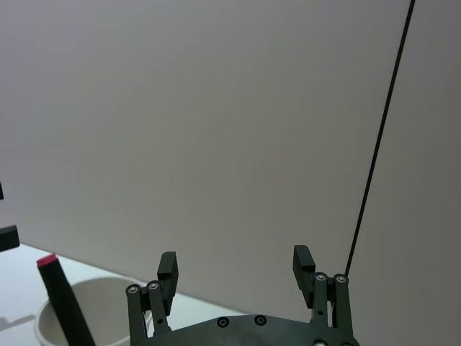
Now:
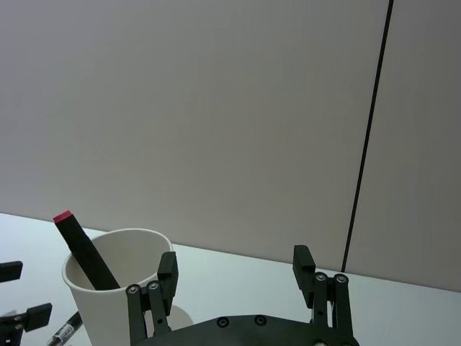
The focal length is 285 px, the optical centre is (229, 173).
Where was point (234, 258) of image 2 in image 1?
[218, 311]
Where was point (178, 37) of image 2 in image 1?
[189, 88]
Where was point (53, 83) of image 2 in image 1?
[63, 114]
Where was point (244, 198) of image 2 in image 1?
[235, 250]
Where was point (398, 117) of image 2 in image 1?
[394, 190]
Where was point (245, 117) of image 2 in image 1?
[245, 170]
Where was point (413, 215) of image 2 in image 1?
[404, 289]
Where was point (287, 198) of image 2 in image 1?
[278, 255]
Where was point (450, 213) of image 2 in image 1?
[443, 293]
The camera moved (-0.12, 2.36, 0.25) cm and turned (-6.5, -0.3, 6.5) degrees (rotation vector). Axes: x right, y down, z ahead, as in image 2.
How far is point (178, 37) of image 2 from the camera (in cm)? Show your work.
In image 1: (189, 88)
Lens distortion: small
Without the rotation = (189, 88) rotated by (6.5, 0.3, -6.5) degrees = (177, 57)
Parallax in y = 57 - 37 = 20 px
Pixels from centre = 57 - 173 = -116 px
Depth = (focal length * move down - pixels from centre * move ahead) / parallax = (285 * 2.36 - (-116) * 0.25) / 20 = (672.6 - (-29)) / 20 = 701.6 / 20 = 35.1 cm
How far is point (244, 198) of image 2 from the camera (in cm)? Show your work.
In image 1: (235, 250)
Lens distortion: small
Without the rotation = (235, 250) rotated by (6.5, 0.3, -6.5) degrees = (243, 215)
Parallax in y = 215 - 198 = 17 px
Pixels from centre = 215 - 173 = 42 px
Depth = (focal length * move down - pixels from centre * move ahead) / parallax = (285 * 2.36 - 42 * 0.25) / 17 = (672.6 - 10.5) / 17 = 662.1 / 17 = 38.9 cm
